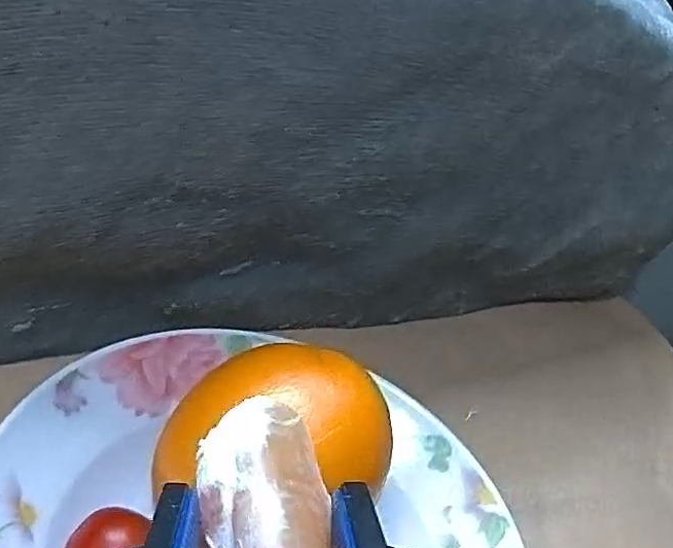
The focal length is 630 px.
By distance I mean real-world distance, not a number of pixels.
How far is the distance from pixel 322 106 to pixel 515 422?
177 mm

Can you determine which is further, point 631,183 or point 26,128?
point 631,183

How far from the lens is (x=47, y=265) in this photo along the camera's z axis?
0.615 feet

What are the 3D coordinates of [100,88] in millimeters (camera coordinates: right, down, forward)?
(-61, -50, 155)

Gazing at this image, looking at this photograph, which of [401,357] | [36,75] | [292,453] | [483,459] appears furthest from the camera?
[401,357]

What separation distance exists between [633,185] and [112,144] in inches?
10.52

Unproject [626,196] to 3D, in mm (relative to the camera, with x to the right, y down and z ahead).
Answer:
(158, -45, 319)

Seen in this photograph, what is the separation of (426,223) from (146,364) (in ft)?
0.426

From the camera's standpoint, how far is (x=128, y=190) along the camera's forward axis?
0.599ft

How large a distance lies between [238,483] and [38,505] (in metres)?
0.083

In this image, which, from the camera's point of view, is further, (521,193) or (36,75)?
(521,193)

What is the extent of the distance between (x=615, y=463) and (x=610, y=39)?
8.06 inches

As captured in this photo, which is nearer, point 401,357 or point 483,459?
point 483,459

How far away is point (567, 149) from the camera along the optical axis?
0.272 metres

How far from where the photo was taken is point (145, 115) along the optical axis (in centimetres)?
16.8

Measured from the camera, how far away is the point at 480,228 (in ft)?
0.935

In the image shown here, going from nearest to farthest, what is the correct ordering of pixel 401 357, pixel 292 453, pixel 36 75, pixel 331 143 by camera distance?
pixel 292 453 < pixel 36 75 < pixel 331 143 < pixel 401 357

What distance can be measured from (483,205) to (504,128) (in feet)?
0.136

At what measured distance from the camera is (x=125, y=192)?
18.3cm

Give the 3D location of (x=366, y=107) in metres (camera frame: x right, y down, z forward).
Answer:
(0.011, -0.055, 0.204)

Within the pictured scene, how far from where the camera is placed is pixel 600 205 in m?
0.315

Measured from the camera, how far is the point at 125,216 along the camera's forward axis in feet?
0.621

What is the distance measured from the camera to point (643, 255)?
36.9 cm
